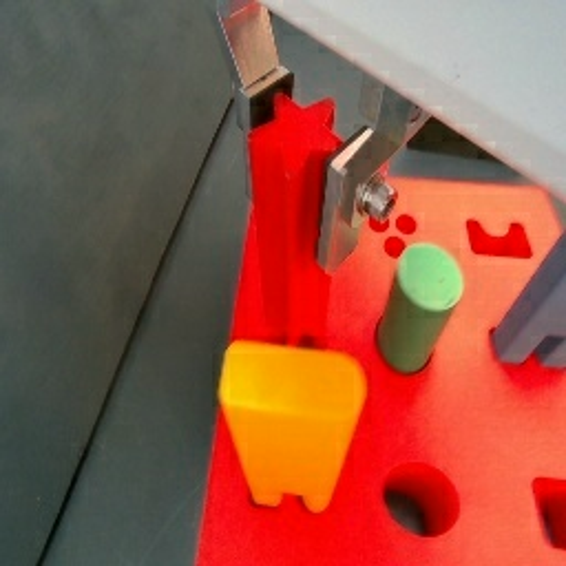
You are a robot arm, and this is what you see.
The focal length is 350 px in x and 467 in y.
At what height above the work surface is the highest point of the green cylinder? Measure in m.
0.100 m
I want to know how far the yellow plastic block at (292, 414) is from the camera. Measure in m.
0.094 m
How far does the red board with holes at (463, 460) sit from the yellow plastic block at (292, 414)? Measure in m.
0.136 m
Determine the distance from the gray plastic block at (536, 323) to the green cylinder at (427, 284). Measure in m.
0.063 m
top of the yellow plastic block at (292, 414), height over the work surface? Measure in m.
0.151 m
